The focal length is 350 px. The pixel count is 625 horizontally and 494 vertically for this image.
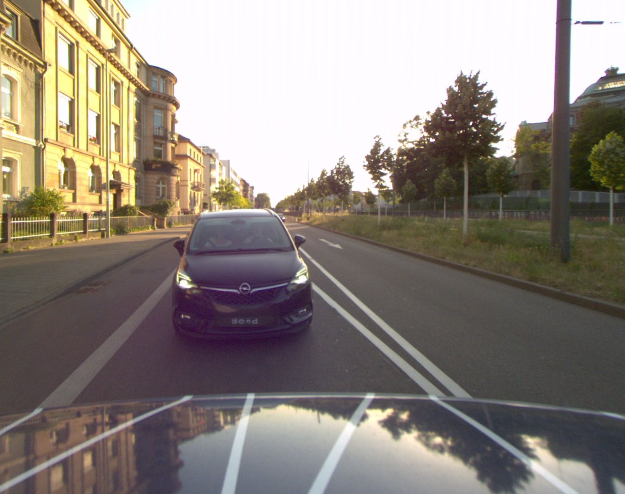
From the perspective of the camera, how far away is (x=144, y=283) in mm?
8240

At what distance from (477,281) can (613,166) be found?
69.4 ft

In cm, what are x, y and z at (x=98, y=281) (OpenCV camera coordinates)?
(-549, 89, 833)

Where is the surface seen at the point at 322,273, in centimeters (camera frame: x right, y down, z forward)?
(17, 67, 960)

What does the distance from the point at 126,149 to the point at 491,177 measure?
32.6 metres

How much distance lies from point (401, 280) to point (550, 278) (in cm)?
266

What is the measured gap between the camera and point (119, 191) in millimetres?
27170

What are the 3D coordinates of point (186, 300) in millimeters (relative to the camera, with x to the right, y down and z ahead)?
(-1425, 595, 3826)

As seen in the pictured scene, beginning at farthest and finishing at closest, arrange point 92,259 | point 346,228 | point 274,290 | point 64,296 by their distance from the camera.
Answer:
point 346,228, point 92,259, point 64,296, point 274,290

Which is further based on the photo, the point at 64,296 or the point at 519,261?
the point at 519,261

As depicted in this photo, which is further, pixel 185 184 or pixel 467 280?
pixel 185 184

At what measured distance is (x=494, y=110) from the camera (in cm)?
1245

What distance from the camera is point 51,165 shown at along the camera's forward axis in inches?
693

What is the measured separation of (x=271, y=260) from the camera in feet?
16.1

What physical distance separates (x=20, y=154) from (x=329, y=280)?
17.1 metres

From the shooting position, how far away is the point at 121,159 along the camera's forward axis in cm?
2703

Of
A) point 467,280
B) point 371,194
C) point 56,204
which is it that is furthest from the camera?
point 371,194

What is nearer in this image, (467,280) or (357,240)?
(467,280)

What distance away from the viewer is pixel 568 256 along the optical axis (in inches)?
374

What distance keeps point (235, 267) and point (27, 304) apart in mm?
4590

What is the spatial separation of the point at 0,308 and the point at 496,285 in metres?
9.42

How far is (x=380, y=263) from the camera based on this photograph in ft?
36.9

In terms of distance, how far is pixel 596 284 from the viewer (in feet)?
23.9
